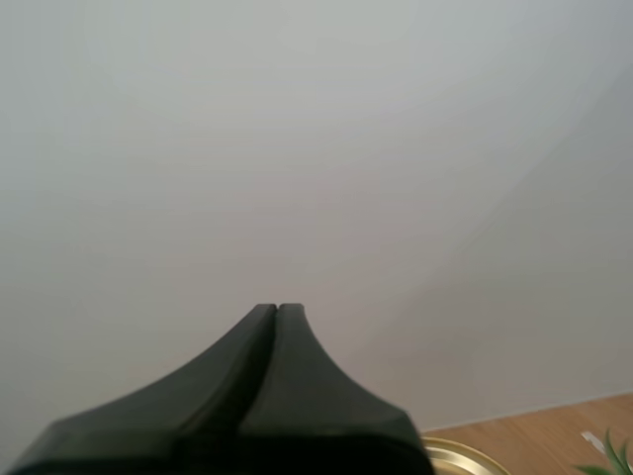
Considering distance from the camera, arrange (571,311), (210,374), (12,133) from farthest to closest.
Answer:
(571,311) → (12,133) → (210,374)

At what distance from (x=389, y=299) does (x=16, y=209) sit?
1.580 ft

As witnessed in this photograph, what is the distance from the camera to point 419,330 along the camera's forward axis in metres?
0.509

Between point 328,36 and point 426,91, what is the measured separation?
0.138 meters

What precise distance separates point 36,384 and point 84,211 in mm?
241

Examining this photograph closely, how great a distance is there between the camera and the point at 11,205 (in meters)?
0.471

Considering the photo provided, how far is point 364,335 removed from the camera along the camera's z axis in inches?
19.98

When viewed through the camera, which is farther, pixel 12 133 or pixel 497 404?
pixel 497 404

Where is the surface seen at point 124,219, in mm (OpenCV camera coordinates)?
(-249, -21, 478)

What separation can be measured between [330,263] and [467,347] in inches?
8.55

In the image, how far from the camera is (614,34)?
1.577ft

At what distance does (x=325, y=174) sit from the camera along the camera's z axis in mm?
482

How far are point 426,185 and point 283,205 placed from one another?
7.24 inches

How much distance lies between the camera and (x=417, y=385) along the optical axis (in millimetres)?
517

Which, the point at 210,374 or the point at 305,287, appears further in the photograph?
the point at 305,287

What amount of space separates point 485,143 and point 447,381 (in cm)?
31.8

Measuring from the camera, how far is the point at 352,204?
488 mm

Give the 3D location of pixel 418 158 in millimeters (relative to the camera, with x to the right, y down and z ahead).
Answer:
(120, -98, 486)

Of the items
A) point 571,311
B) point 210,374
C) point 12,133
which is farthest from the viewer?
point 571,311

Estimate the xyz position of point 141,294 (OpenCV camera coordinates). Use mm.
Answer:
(-234, 75, 492)

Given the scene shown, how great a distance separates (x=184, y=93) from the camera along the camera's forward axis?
0.463 metres

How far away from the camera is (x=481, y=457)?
1.150 feet
